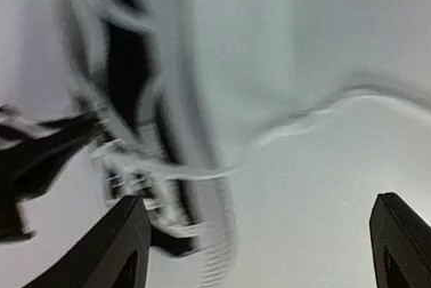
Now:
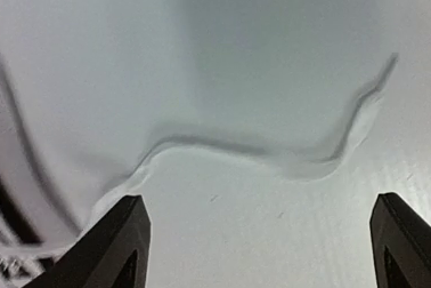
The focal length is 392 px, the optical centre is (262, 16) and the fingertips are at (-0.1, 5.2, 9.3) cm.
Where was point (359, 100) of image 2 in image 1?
out of view
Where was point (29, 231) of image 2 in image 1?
[175, 150]
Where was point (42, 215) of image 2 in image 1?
[190, 138]
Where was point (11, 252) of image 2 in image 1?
[144, 166]
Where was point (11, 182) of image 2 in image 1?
[169, 96]
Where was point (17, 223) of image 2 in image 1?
[165, 138]
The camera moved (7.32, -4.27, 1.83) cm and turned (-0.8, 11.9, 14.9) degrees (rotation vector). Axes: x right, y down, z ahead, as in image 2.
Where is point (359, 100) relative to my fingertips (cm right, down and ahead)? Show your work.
In image 1: out of view, so can't triangulate
Depth by eye ≈ 19.1 cm
Right of the camera ≈ 4.9 cm
Down from the camera ≈ 4.2 cm
From the fingertips = (right, down, depth) - fingertips = (4.9, 4.2, 19.1) - (-0.1, 5.2, 9.3) = (5.0, -1.0, 9.8) cm
Is that point where the fingertips would close? no
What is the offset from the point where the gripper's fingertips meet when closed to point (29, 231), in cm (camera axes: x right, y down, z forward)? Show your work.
In image 1: (175, 150)
Lens distortion: too large to triangulate
Depth by eye ≈ 19.7 cm
Right of the camera ≈ -15.1 cm
Down from the camera ≈ 13.9 cm
From the fingertips = (right, down, depth) - fingertips = (-15.1, 13.9, 19.7) - (-0.1, 5.2, 9.3) = (-15.0, 8.7, 10.4) cm
Is that point where the fingertips would close? no
